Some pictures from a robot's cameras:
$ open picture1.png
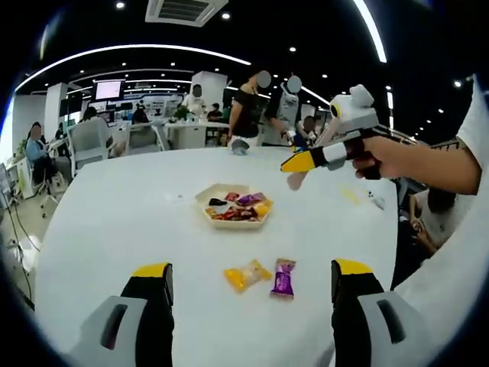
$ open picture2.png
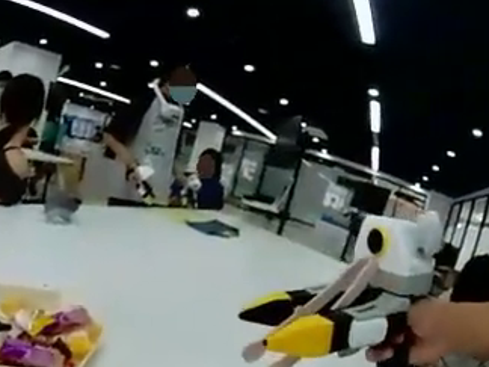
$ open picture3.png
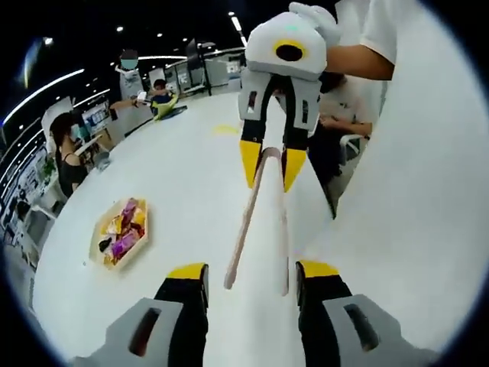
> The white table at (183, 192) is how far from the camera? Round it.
Approximately 38 cm.
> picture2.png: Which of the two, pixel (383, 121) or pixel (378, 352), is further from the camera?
Pixel (383, 121) is the more distant one.
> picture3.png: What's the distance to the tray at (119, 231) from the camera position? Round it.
It's about 26 cm away.
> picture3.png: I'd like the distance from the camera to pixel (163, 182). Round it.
Close to 42 cm.
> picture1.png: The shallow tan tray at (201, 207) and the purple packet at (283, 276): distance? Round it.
I'd say 26 cm.
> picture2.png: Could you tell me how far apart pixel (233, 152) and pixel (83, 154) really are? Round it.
~277 cm
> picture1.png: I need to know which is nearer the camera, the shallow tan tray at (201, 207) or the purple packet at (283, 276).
Going with the purple packet.
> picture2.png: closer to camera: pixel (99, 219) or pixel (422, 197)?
Pixel (99, 219) is in front.
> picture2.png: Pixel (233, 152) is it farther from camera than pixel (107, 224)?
yes
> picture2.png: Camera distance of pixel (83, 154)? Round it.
Approximately 428 cm.
